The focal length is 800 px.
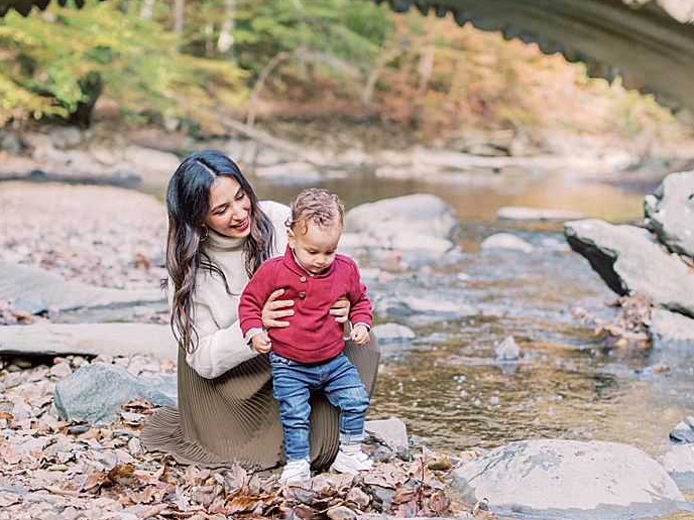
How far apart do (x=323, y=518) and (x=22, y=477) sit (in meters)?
1.02

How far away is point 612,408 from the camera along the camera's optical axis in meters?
4.23

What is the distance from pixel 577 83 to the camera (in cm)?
2689

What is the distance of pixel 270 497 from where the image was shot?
104 inches

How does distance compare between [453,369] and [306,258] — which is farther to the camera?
[453,369]

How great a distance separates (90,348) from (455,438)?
1.95 metres

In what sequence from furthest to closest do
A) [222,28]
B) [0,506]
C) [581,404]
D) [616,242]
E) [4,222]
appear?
[222,28], [4,222], [616,242], [581,404], [0,506]

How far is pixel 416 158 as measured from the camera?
22.6 meters

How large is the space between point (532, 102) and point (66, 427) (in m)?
24.8

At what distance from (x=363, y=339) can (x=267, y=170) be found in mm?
15386

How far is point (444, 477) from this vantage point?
3.08 metres

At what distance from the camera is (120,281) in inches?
259

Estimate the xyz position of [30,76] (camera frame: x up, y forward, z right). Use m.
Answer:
(3.28, 14.33, -5.63)

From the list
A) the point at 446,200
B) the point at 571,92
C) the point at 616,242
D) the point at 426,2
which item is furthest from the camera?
the point at 571,92

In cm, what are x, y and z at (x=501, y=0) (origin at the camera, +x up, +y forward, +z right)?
(372, 1142, 222)

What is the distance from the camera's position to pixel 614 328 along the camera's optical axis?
5646 millimetres

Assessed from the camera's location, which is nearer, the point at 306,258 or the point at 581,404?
the point at 306,258

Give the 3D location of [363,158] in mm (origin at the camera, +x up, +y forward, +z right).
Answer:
(2798, 22072, 463)

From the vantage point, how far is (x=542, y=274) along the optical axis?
25.8ft

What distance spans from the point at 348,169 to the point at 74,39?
8.32 metres

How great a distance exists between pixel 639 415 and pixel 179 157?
14.7 m

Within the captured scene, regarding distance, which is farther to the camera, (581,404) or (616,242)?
(616,242)

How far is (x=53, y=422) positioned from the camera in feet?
10.7
